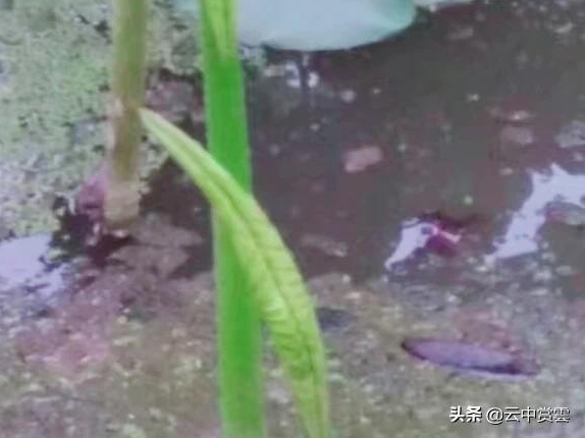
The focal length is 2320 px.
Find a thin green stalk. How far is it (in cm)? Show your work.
Position in the image: (226, 257)
Edge pixels: (205, 24), (245, 437)
Size in the image = √((245 - 205)² + (437 - 24)²) = 415 px
Actual size ≈ 14.8 cm
Distance from the camera = focal length × actual size / size in the image = 2320 × 14.8 / 415 = 82.7 cm
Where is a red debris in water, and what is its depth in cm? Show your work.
Position in the image: (469, 357)
Edge pixels: (402, 344), (537, 369)
Size in the image = √((537 - 402)² + (369 - 344)²) = 137 px
Actual size ≈ 6.1 cm
Distance from the camera = focal length × actual size / size in the image = 2320 × 6.1 / 137 = 103.3 cm
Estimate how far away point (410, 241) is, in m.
1.11
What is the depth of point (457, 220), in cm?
112.5
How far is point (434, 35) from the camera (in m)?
1.26
